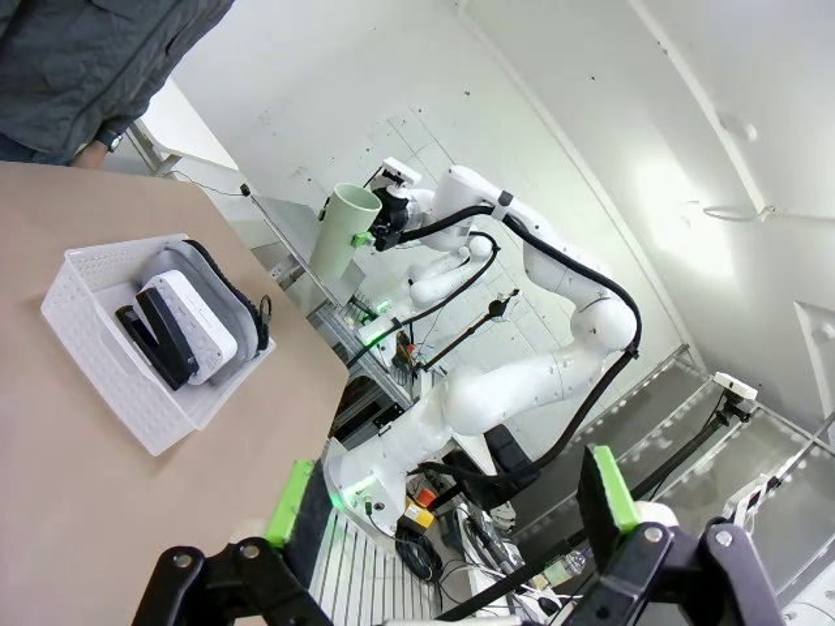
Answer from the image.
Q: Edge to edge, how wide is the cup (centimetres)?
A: 8.5 cm
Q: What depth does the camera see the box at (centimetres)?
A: 50.4 cm
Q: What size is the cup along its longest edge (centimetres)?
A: 17.8 cm
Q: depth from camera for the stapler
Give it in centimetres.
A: 47.6 cm
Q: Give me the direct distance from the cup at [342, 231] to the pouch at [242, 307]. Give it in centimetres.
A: 24.5 cm
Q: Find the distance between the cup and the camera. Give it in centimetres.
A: 74.4 cm
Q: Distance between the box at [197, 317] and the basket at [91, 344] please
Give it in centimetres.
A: 15.3 cm
